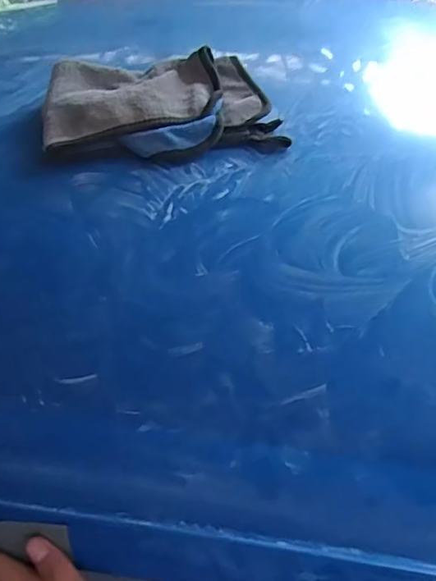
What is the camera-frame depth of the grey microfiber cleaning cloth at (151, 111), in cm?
50.2
